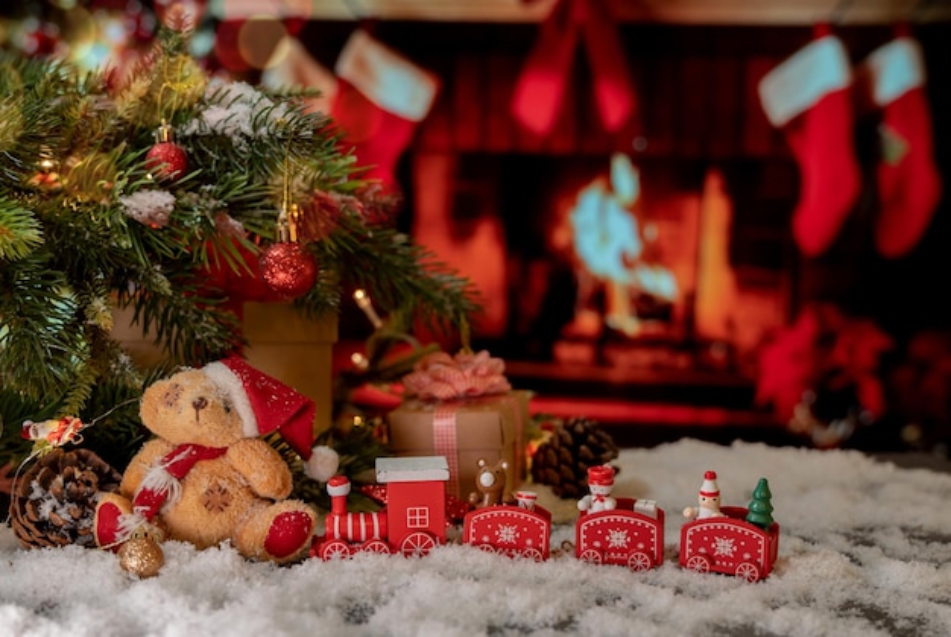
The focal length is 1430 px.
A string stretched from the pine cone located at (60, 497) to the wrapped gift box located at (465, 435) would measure forty-one centimetres.
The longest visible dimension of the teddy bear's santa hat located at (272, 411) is fourteen centimetres.
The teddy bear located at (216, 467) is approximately nineteen centimetres in width.
